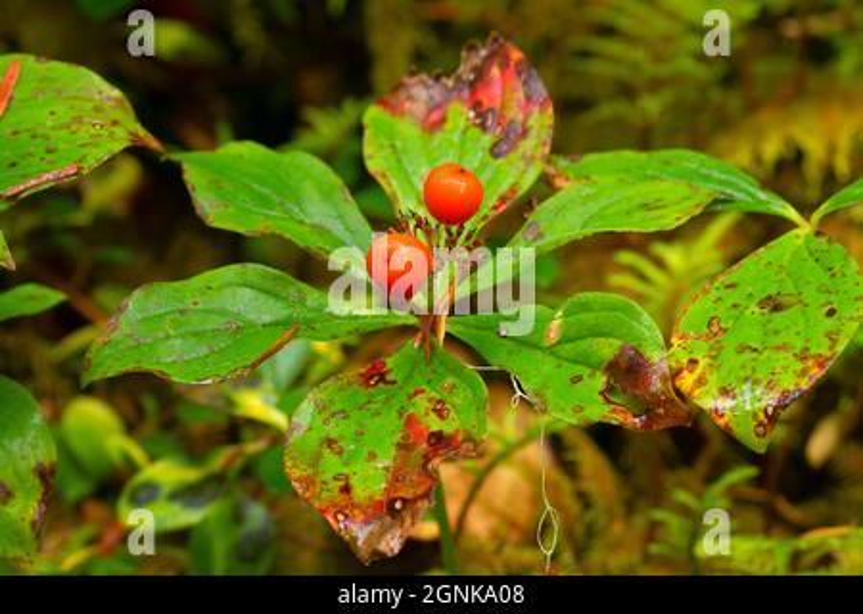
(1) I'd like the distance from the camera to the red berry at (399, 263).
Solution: about 199 mm
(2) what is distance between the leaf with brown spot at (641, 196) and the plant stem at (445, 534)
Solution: about 56 mm
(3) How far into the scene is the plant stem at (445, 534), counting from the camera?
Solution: about 235 mm
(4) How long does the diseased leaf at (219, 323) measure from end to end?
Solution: about 40 mm
